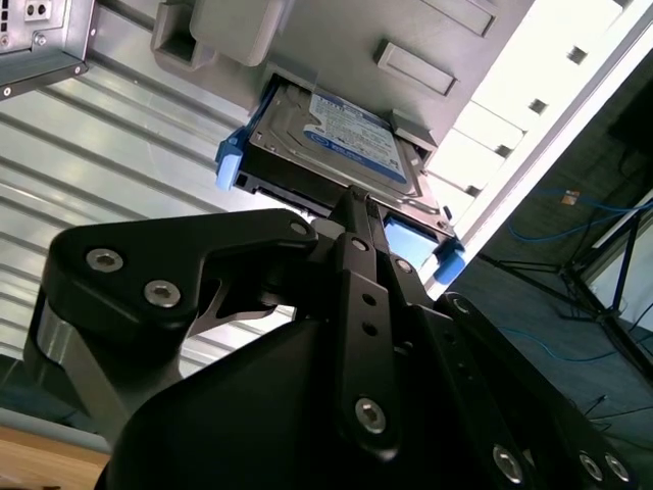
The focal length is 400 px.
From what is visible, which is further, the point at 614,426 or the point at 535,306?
the point at 614,426

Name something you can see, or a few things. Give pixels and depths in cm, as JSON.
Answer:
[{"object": "disk", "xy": [333, 138], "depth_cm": 21.0}]

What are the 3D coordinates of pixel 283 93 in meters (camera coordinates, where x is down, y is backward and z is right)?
(-0.087, -0.234, -0.025)

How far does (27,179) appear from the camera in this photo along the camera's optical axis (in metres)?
0.345

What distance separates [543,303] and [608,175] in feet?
1.636

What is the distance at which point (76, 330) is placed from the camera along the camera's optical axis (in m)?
0.072

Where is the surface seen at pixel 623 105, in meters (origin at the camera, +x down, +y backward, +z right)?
(-0.364, -1.060, 0.792)

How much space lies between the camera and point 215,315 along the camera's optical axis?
10.6 centimetres

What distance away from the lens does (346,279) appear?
9.8 cm

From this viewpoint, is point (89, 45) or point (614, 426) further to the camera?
point (614, 426)

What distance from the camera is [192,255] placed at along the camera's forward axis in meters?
0.085

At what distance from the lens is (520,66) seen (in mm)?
287

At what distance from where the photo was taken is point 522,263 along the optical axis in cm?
134.4

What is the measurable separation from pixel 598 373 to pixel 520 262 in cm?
72.4

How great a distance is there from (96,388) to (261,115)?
15.3 cm

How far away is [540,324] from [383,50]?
59.27 inches

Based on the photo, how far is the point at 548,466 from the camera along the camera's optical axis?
0.260 ft

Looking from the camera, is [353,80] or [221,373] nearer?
[221,373]
